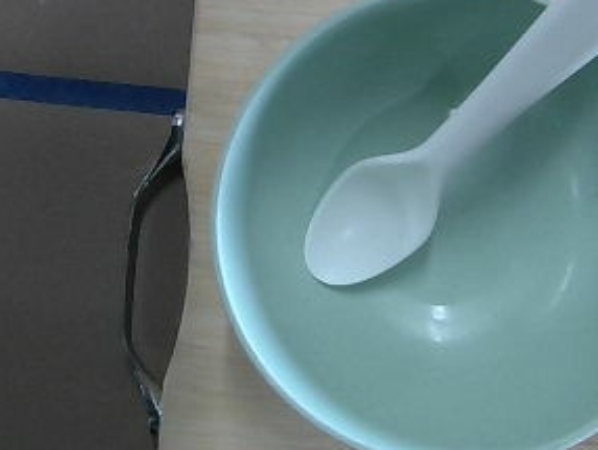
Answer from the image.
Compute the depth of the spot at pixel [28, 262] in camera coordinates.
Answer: Roughly 14.2 inches.
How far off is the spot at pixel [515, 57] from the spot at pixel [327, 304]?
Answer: Roughly 4.0 inches.
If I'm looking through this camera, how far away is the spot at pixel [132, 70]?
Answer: Roughly 14.0 inches.
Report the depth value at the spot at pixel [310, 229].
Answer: Roughly 12.3 inches.
